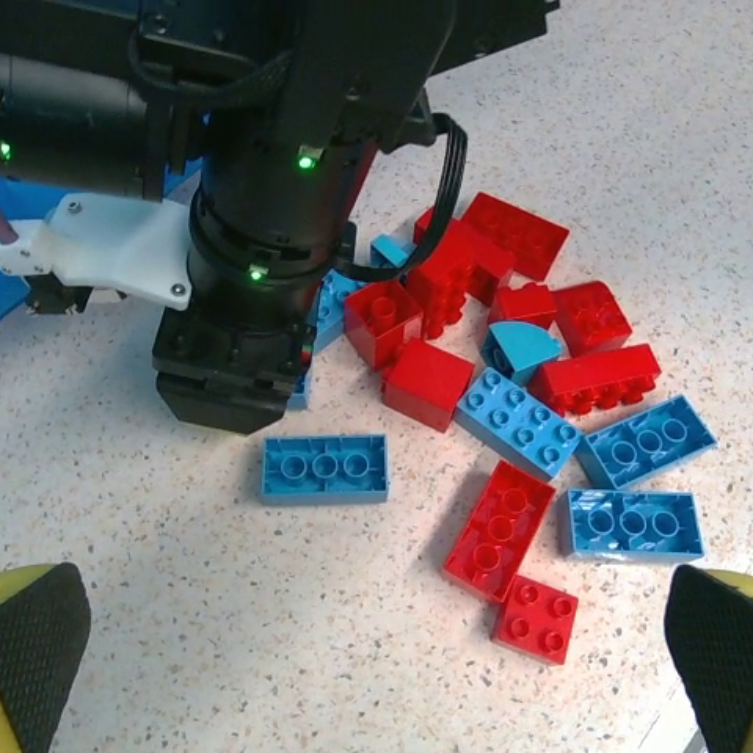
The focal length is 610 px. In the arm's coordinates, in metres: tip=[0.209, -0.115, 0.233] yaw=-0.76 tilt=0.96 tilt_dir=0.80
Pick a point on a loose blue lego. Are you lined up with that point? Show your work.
Loose blue lego: at (323, 466)
Where the gripper would land if it went straight down: (369, 668)
Offset right in the image ≈ -0.025 m
Offset up in the image ≈ 0.095 m
Image right, in the arm's axes = (cos(yaw), sin(yaw)) = (cos(-0.76), sin(-0.76)) = (0.725, -0.689)
Image up, in the arm's axes = (-sin(yaw), cos(yaw)) = (0.689, 0.725)
Move = offset right × image right + offset up × image up = -0.025 × (0.725, -0.689) + 0.095 × (0.689, 0.725) = (0.047, 0.086) m
Goal = tip + move = (0.209, -0.115) + (0.047, 0.086) = (0.256, -0.029) m
Distance to move = √(0.047² + 0.086²) = 0.098 m
Lined up (within 0.02 m)? 0.098 ≥ 0.02, so no
